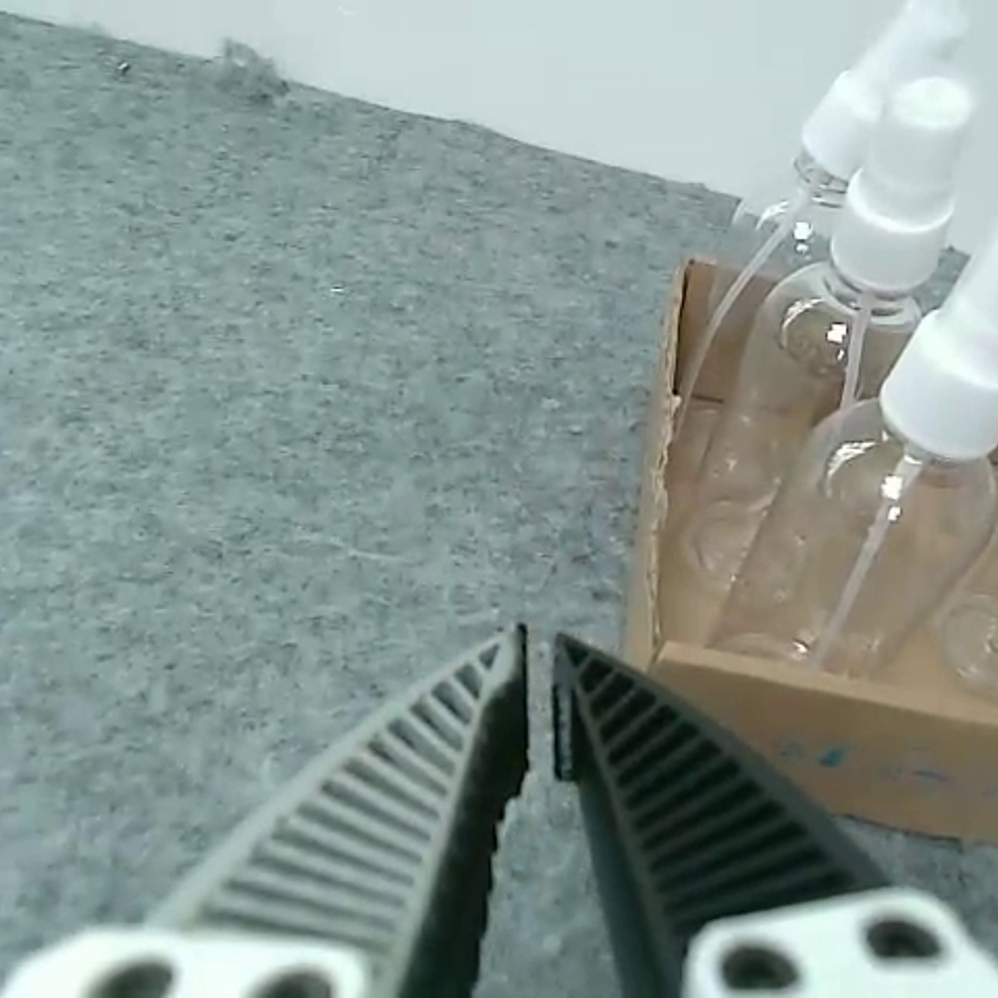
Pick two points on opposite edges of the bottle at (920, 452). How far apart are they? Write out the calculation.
Actual size ≈ 3.3 cm
Edge pixels: (847, 410), (997, 496)
Apparent size = √((997 − 847)² + (496 − 410)²) = 173 px
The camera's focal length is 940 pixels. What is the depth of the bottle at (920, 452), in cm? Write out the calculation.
Depth = focal length × actual size ÷ apparent size = 940 × 3.3 ÷ 173 = 17.9 cm
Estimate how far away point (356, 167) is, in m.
0.331
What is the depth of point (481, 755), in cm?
10.2
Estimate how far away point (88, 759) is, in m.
0.194
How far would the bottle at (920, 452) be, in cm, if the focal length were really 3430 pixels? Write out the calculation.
Depth = focal length × actual size ÷ apparent size = 3430 × 3.3 ÷ 173 = 65.4 cm
